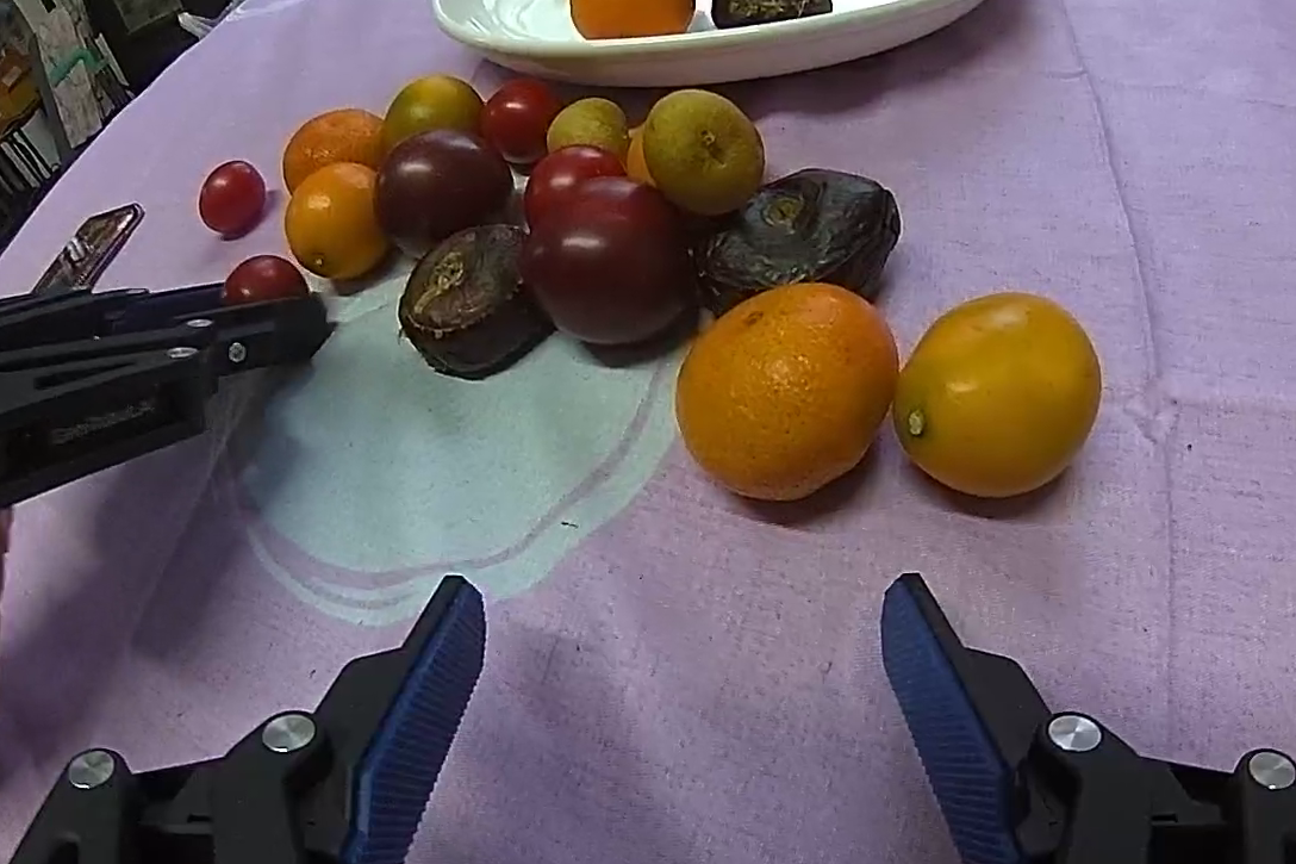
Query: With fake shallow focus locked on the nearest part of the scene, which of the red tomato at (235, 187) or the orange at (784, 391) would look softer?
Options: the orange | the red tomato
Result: the red tomato
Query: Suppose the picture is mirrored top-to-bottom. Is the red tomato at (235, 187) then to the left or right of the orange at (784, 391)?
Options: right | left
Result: left
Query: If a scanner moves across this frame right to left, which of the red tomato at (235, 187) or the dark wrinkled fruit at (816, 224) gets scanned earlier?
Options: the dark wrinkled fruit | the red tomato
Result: the dark wrinkled fruit
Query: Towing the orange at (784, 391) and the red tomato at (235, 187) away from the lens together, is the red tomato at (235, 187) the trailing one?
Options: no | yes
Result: no
